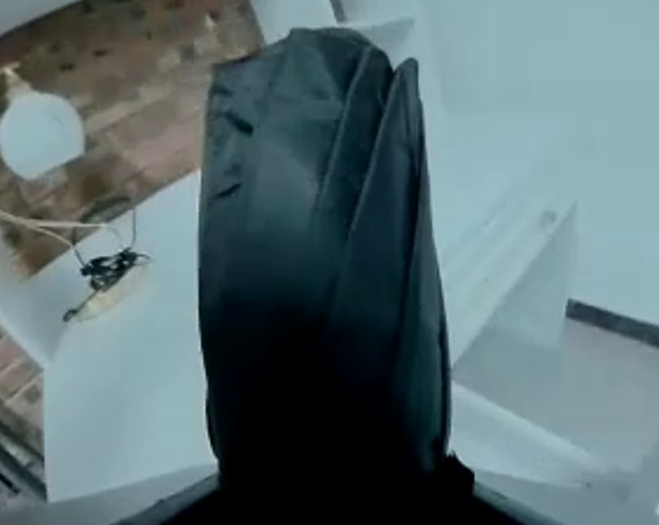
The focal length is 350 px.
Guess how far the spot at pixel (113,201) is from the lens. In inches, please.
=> 27
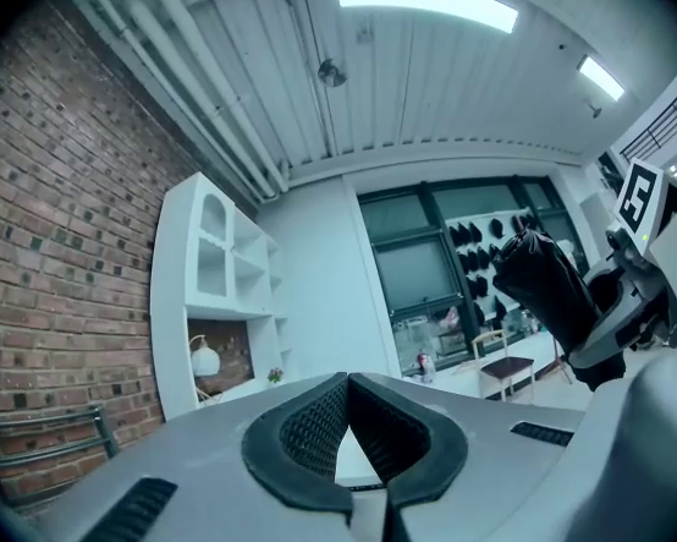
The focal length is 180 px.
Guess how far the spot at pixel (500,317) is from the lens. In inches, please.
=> 65
